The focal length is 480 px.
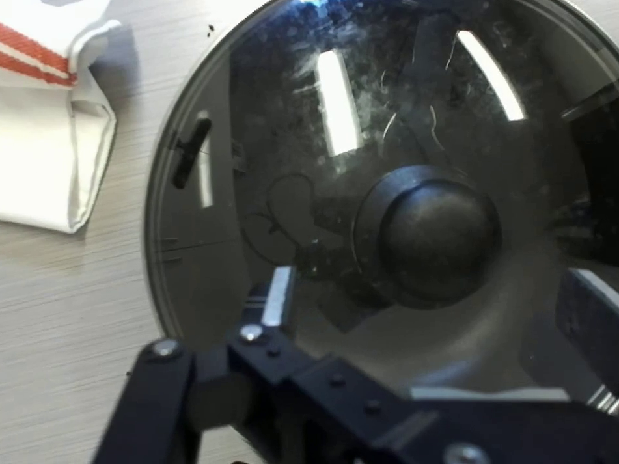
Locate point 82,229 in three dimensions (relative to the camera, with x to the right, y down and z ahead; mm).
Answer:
(-160, -2, 348)

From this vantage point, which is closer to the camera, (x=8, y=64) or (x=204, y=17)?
(x=8, y=64)

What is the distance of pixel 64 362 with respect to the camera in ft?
1.16

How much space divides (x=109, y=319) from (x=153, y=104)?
156 mm

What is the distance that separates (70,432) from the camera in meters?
0.36

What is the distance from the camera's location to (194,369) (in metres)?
0.10

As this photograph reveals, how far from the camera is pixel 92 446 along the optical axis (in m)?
0.35

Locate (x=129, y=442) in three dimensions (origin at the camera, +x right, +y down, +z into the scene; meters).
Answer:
(-0.031, 0.036, 0.084)

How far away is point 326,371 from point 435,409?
0.073 feet

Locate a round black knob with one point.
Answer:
[439,240]

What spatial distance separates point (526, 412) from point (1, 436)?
1.292ft

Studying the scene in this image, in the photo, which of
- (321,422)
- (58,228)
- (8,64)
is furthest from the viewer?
(58,228)

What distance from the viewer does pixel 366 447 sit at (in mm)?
77

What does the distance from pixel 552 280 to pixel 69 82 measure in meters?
0.31

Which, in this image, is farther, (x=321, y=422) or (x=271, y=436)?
(x=271, y=436)

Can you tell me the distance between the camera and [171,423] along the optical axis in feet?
0.29

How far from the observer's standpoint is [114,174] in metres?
0.34

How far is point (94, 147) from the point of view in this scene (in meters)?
0.33
